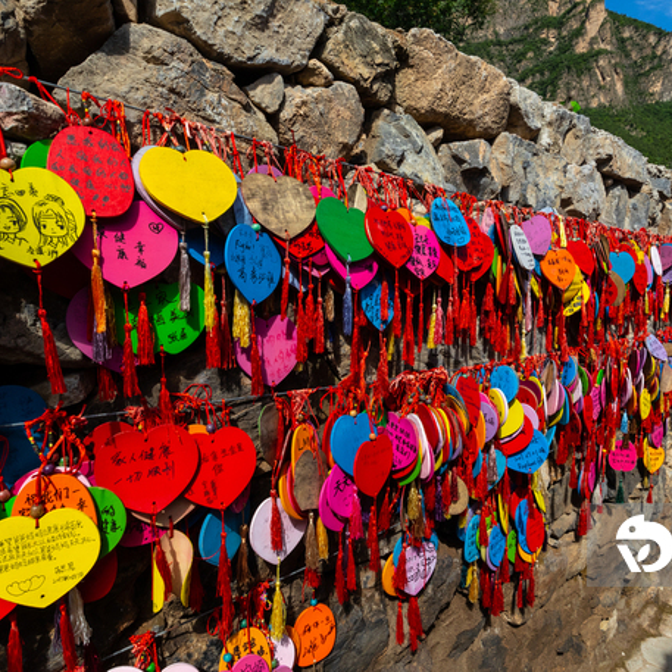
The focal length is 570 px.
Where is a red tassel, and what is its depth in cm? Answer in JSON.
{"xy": [49, 341], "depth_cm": 41.4}
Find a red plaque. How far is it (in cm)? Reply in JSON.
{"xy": [93, 169], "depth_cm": 43.2}
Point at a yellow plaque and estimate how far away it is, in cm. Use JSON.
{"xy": [15, 212], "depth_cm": 38.6}
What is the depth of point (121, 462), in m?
0.454
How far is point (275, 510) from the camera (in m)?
0.554
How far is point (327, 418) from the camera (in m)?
0.624
